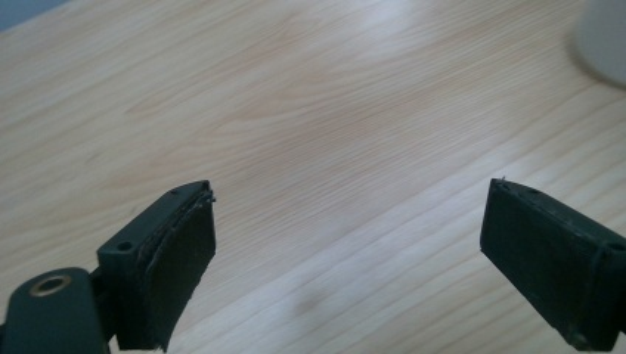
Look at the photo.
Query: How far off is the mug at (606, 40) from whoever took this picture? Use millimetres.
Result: 175 mm from the camera.
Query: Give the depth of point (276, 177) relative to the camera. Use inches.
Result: Point (276, 177) sits about 7.2 in away.
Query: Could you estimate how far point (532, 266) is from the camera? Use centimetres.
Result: About 7.7 cm.
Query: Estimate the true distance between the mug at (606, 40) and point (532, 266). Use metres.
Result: My estimate is 0.175 m.
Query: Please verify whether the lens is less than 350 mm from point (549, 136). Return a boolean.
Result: True
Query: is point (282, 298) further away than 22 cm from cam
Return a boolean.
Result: False
